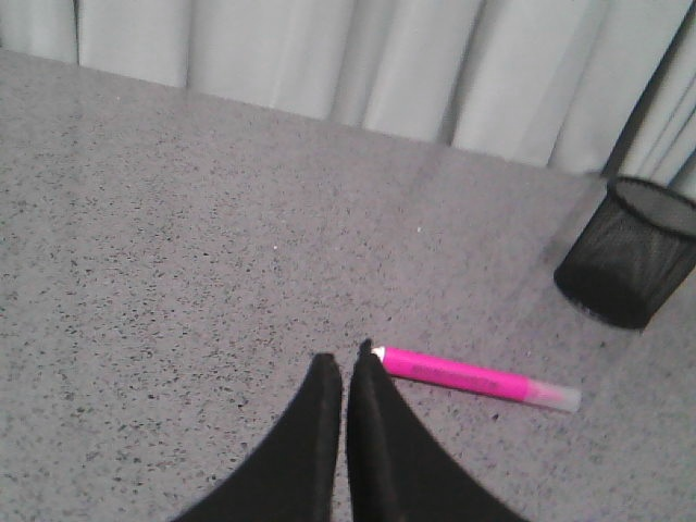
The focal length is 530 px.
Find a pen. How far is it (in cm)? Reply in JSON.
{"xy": [474, 381], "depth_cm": 32.6}
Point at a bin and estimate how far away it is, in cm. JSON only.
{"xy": [633, 252], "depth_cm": 39.7}
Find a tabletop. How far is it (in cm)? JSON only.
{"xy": [174, 250], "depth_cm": 36.3}
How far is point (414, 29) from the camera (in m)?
0.559
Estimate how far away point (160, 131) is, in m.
0.485
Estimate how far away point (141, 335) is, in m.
0.300
